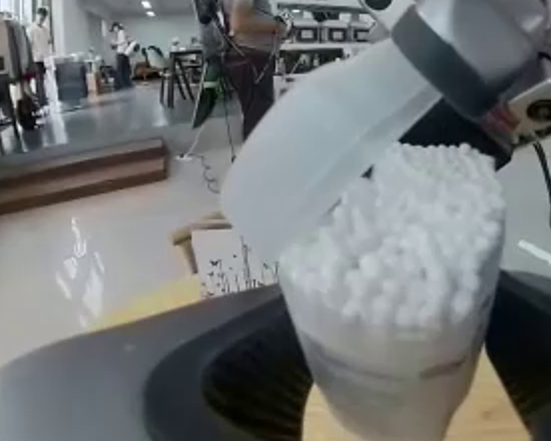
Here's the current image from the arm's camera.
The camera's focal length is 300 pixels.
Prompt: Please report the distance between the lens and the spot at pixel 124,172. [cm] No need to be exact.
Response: 275 centimeters

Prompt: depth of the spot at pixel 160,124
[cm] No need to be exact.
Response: 338 centimeters

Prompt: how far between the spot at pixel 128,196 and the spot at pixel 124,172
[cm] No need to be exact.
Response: 30 centimeters

